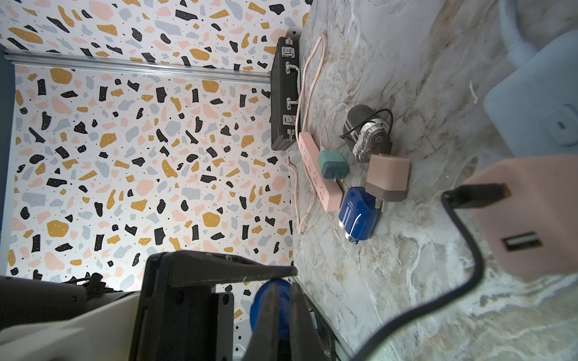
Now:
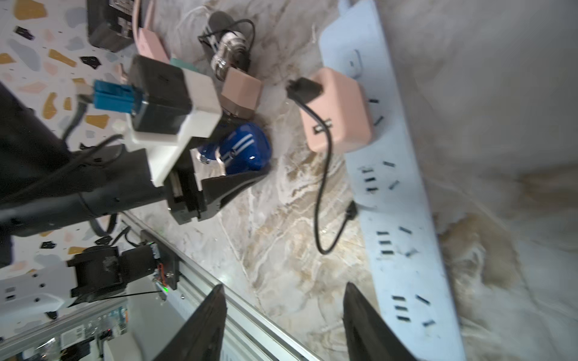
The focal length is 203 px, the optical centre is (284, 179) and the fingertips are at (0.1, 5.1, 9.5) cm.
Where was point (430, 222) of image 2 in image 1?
out of view
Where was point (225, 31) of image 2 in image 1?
[364, 123]
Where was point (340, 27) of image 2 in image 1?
[521, 80]
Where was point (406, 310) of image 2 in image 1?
out of view
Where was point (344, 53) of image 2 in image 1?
[541, 114]
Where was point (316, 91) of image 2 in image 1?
[497, 194]
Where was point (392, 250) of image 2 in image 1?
out of view
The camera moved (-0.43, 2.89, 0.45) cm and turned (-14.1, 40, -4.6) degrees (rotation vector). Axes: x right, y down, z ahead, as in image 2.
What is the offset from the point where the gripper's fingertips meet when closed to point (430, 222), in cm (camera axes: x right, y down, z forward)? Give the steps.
Same point in image 1: out of view, so can't triangulate
Estimated depth ≈ 12.2 cm
Right of the camera = (x - centre x) * depth / focal length = (430 - 284) * 12.2 / 203 = 8.8 cm
Down from the camera = (y - centre y) * depth / focal length = (222 - 179) * 12.2 / 203 = 2.6 cm
From the fingertips = (right, down, depth) - fingertips = (8.8, 2.6, 12.2) - (0.1, 5.1, 9.5) = (8.7, -2.5, 2.7) cm
Between the fingers? no
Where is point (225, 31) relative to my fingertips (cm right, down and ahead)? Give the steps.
Same point in image 1: (364, 123)
Lens distortion: small, but non-square pixels can throw off triangulation
Estimated depth ≈ 22.7 cm
Right of the camera ≈ -6.6 cm
Down from the camera ≈ -15.4 cm
From the fingertips = (right, down, depth) - fingertips = (-6.6, -15.4, 22.7) - (0.1, 5.1, 9.5) = (-6.7, -20.5, 13.2) cm
Between the fingers? no
